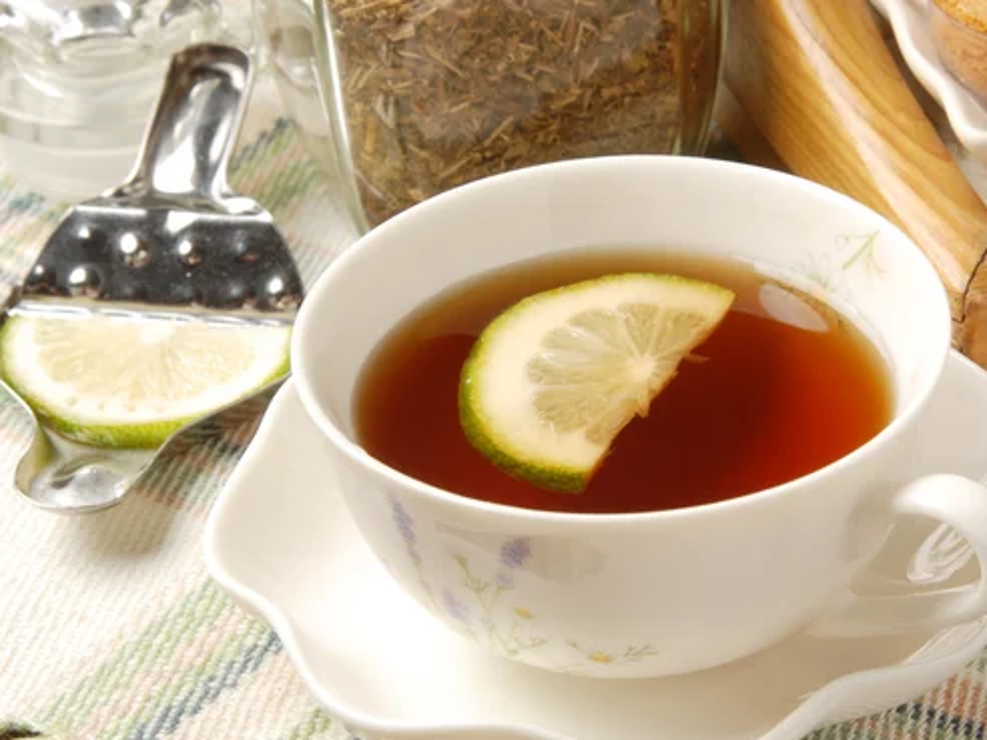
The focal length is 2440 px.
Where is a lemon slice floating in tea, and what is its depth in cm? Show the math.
Location: (580, 370)
Endpoints: (474, 444), (709, 283)
Span in pixels = √((709 − 474)² + (444 − 283)²) = 285 px
True span ≈ 5.3 cm
Depth = focal length × true span ÷ span in pixels = 2440 × 5.3 ÷ 285 = 45.4 cm
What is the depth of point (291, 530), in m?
0.452
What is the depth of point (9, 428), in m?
0.529
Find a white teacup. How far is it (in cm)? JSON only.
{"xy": [691, 548], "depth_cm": 38.7}
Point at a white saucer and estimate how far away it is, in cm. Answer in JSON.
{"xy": [554, 710], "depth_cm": 42.3}
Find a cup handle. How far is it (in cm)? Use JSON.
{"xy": [939, 604], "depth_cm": 42.4}
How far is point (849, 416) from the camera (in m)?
0.446
